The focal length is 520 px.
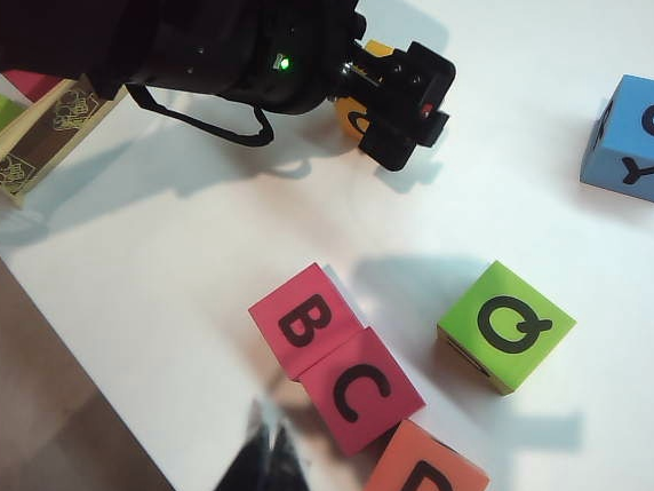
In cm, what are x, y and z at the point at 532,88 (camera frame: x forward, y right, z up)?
(37.3, 14.6, 11.2)

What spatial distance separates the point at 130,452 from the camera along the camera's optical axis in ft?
3.69

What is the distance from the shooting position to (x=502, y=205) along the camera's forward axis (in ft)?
1.16

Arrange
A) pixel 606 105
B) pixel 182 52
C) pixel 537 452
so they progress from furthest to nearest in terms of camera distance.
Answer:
1. pixel 606 105
2. pixel 537 452
3. pixel 182 52

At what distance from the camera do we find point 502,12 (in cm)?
39.7

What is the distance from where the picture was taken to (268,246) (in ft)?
1.24

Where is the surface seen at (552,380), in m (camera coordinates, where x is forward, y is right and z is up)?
(0.315, 0.134, -0.080)

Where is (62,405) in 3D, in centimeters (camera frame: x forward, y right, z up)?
(118.9, -60.4, -36.5)

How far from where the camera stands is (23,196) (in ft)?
1.43

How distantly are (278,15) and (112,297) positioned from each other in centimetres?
26.0

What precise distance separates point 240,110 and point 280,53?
0.20 meters

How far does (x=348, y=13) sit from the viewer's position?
0.25 meters

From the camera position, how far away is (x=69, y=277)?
404 mm

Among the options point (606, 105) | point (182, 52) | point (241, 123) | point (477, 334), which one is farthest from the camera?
point (241, 123)

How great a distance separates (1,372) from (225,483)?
117.0 cm

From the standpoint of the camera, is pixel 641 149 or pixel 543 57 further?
pixel 543 57

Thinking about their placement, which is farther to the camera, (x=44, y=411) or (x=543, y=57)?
(x=44, y=411)

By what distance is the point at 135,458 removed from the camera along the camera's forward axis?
1119 millimetres

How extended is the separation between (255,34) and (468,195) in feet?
0.65

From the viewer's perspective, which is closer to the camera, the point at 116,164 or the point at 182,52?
the point at 182,52

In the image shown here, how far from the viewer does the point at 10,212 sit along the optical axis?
435 mm

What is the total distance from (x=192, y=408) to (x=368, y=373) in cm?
13.7

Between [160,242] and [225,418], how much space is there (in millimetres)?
141
